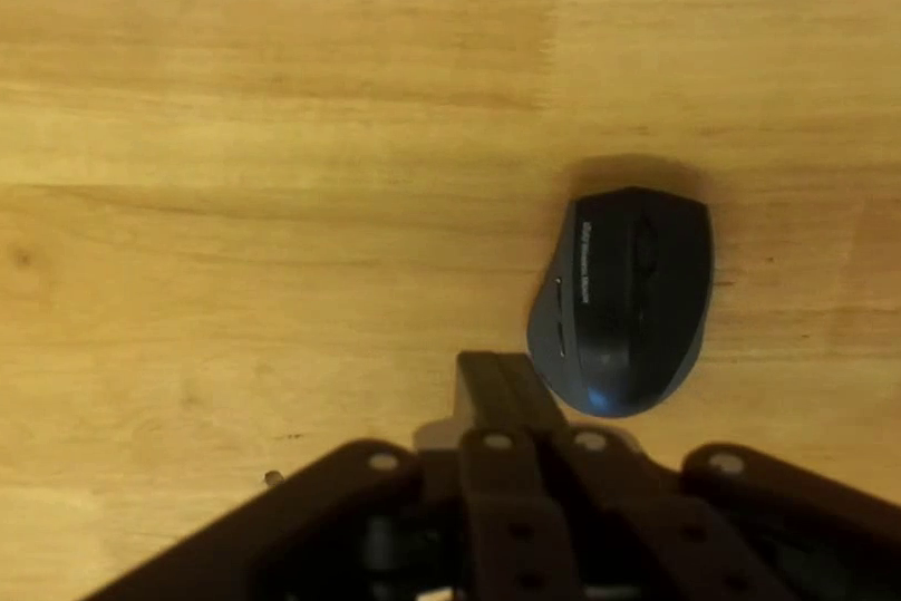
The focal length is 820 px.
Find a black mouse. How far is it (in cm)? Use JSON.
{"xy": [633, 293], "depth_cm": 30.2}
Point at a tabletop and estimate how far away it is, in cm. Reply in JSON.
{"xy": [239, 275], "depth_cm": 34.0}
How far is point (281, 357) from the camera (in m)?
0.36
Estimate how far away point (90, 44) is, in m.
0.30
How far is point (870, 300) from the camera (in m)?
0.34
